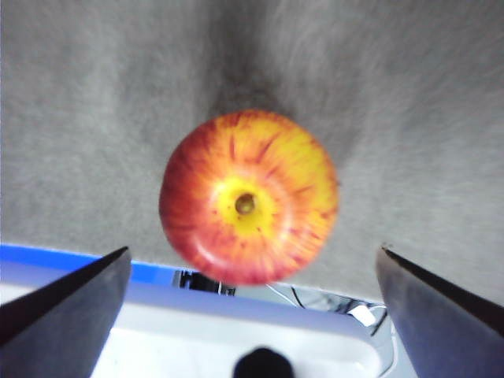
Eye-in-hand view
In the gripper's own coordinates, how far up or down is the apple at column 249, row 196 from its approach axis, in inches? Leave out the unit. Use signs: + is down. -1
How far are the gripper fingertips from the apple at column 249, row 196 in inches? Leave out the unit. 1
